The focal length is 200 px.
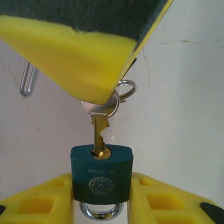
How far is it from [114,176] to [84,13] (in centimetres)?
5.9

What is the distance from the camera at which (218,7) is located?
15.4 cm

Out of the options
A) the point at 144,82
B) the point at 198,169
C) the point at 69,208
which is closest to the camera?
the point at 69,208

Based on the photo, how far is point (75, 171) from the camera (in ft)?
0.257

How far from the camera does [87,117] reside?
0.693ft

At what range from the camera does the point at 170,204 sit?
7.4 centimetres

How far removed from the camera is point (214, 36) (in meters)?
0.155

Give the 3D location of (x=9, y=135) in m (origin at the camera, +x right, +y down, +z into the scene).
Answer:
(-0.146, 0.033, 0.278)

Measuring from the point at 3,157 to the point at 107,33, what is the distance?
30.6 centimetres

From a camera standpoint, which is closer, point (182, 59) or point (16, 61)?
point (182, 59)

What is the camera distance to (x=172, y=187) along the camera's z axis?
0.078 m

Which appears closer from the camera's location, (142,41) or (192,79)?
(142,41)

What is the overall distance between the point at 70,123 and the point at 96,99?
163 millimetres

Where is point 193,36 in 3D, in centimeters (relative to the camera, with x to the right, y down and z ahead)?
(6.5, -6.0, 16.2)

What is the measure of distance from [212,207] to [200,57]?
12.4 centimetres

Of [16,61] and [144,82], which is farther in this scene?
[16,61]

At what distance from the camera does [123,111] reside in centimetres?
19.1

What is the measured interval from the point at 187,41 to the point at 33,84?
0.187m

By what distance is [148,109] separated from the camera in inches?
7.04

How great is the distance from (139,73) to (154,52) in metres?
0.022

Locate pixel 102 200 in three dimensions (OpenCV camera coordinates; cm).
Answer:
(-0.4, 3.5, 7.9)

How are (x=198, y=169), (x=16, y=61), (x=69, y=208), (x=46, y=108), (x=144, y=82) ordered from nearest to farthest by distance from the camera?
1. (x=69, y=208)
2. (x=198, y=169)
3. (x=144, y=82)
4. (x=46, y=108)
5. (x=16, y=61)

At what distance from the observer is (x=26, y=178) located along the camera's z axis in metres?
0.257
